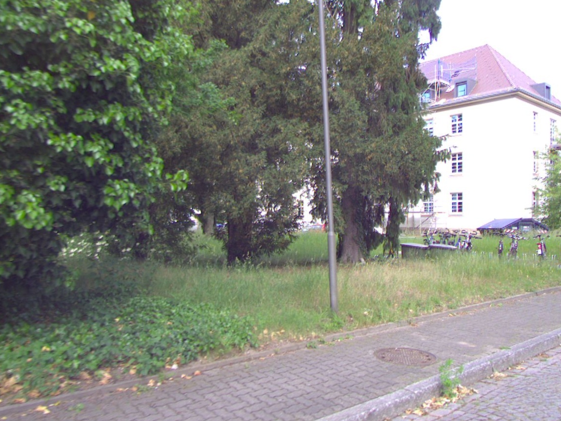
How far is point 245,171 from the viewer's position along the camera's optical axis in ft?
32.6

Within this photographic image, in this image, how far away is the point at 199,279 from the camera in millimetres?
7969

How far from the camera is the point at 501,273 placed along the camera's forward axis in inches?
441

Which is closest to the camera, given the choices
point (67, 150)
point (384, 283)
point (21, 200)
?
point (21, 200)

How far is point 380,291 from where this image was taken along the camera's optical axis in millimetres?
8427

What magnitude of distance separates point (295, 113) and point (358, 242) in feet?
16.6

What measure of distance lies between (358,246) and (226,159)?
653 centimetres

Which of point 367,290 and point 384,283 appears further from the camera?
point 384,283

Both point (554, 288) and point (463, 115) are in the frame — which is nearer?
point (554, 288)

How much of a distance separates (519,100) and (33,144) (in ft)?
143

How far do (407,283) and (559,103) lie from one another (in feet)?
144

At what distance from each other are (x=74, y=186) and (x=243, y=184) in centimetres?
678

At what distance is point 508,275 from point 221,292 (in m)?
7.27

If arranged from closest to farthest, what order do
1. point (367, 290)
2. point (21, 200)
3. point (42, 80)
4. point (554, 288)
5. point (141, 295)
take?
point (42, 80), point (21, 200), point (141, 295), point (367, 290), point (554, 288)

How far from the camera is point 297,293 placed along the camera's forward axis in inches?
298

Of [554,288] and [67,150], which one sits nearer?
[67,150]

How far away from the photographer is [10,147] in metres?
3.92

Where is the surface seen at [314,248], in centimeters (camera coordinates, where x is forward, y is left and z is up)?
(2005, -139, -150)

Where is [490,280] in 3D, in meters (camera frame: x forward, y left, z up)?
(10.47, -4.50, -1.45)

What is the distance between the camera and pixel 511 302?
9.18m

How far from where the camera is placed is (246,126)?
11410 mm

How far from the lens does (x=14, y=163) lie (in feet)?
13.3

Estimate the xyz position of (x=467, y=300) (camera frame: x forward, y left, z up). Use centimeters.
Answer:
(874, -335, -155)
